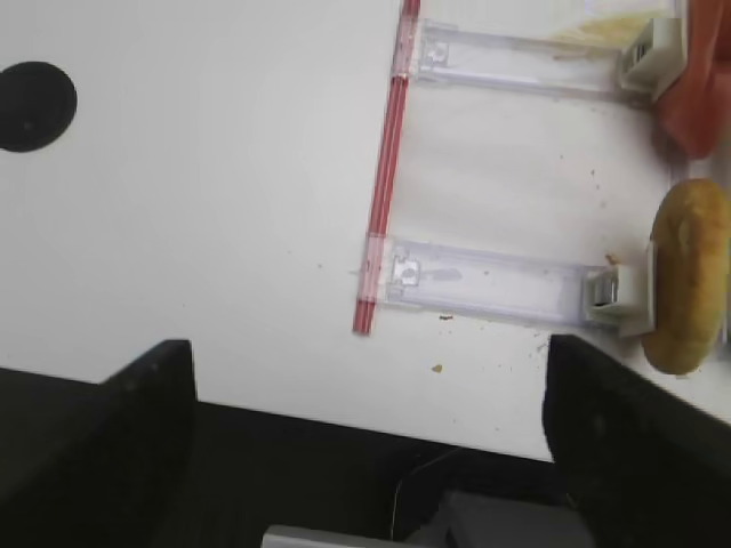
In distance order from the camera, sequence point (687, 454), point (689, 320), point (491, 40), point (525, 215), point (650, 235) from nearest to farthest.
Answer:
point (687, 454)
point (689, 320)
point (650, 235)
point (525, 215)
point (491, 40)

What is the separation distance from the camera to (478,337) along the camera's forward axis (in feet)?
0.999

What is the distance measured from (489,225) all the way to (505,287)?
0.036 meters

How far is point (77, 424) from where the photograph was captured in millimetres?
83

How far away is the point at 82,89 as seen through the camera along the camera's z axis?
0.344m

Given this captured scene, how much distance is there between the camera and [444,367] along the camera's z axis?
301 millimetres

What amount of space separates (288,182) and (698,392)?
0.819ft

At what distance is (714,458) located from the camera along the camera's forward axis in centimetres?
7.1

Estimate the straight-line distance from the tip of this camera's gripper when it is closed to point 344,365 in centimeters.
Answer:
18.5

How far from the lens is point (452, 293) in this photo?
1.014 feet

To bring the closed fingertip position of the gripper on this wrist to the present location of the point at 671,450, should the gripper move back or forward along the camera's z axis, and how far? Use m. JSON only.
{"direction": "back", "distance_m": 0.046}

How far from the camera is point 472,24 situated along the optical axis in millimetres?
348

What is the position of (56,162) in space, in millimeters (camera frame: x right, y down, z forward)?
(-183, -50, 333)

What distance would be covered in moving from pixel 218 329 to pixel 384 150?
0.139 meters

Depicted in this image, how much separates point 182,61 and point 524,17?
213 mm

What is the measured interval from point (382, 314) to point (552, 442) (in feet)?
0.636

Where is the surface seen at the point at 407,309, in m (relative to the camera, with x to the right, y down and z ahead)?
(0.022, 0.035, 0.309)

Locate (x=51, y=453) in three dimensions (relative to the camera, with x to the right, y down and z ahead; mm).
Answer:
(-41, 27, 74)

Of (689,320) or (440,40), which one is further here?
(440,40)

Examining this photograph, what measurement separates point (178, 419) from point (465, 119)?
267mm

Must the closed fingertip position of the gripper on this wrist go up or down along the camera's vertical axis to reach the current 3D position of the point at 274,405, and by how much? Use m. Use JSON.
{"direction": "down", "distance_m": 0.056}

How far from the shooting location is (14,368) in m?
0.304

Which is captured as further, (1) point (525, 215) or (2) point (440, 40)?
(2) point (440, 40)

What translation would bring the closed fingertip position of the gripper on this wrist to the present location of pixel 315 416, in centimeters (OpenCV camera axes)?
(-2.8, 6.1, 17.5)

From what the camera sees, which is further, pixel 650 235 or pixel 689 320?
pixel 650 235

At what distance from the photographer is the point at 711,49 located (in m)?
0.278

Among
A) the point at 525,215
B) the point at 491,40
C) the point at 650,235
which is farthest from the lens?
the point at 491,40
